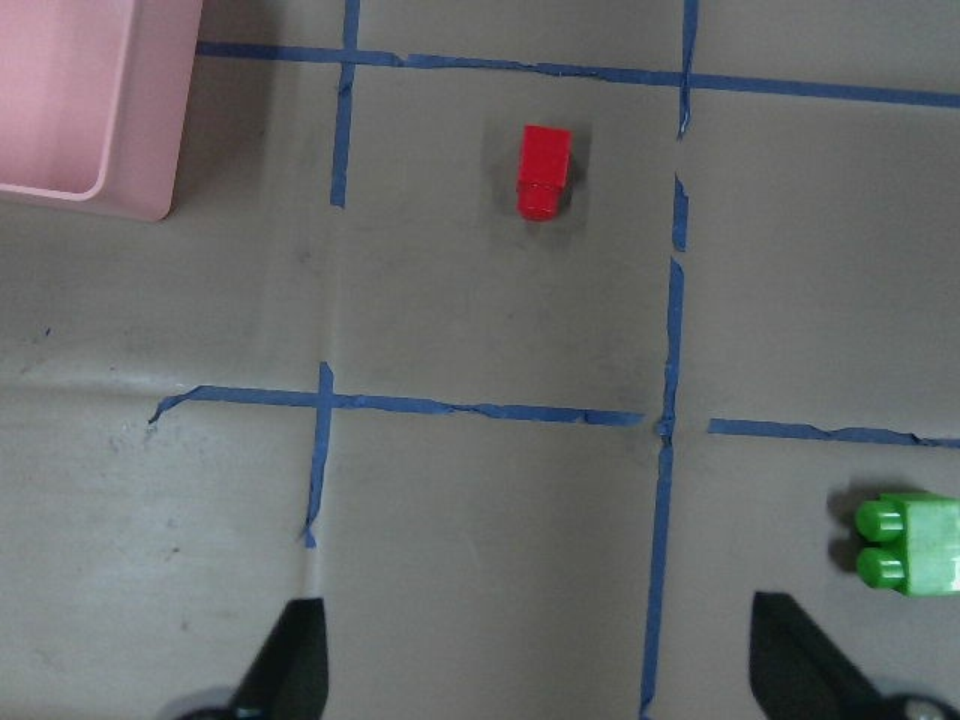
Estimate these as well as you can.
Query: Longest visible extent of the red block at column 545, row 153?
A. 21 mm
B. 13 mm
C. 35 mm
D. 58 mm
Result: D.
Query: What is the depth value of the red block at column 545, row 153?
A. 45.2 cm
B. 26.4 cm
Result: A.
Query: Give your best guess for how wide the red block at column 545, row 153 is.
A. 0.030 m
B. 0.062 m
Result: A.
